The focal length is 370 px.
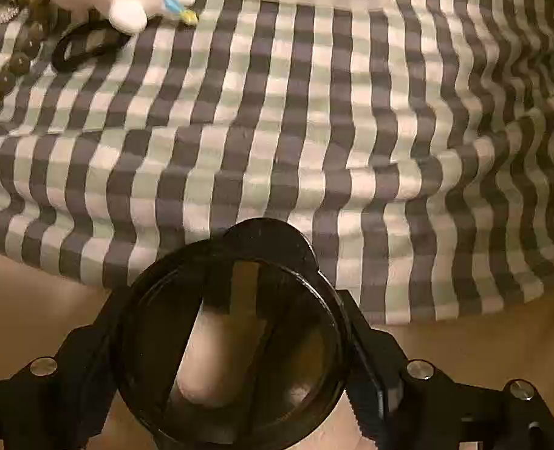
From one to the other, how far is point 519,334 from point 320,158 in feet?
0.382

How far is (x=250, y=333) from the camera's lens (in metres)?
0.125

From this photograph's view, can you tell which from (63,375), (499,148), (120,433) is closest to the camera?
(63,375)

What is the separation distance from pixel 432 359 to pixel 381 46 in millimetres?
139

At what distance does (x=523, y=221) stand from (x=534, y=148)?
0.036 meters

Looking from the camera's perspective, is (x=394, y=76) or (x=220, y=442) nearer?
(x=220, y=442)

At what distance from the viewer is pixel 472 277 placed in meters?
0.129

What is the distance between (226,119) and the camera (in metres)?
0.143

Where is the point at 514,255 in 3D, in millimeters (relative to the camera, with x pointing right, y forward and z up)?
(98, 132, -14)

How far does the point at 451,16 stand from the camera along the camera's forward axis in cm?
16.9

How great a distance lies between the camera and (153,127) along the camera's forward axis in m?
0.140

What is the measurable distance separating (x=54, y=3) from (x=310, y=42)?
12.7 centimetres

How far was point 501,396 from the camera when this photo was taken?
0.074 m

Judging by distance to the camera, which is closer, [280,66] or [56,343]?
[56,343]

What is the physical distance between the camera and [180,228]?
121 millimetres

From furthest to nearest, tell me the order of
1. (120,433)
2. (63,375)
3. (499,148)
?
(499,148), (120,433), (63,375)

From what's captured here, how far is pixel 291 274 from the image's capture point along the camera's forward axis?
0.100 m

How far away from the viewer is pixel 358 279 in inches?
5.00

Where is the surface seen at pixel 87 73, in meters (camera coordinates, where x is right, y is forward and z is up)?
(-0.087, 0.148, 0.070)

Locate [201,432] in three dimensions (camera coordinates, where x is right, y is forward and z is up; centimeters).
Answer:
(-1.9, 8.9, -5.6)

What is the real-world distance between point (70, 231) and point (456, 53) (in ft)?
0.638

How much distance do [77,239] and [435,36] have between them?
0.190 m

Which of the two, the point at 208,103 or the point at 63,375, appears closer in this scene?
the point at 63,375
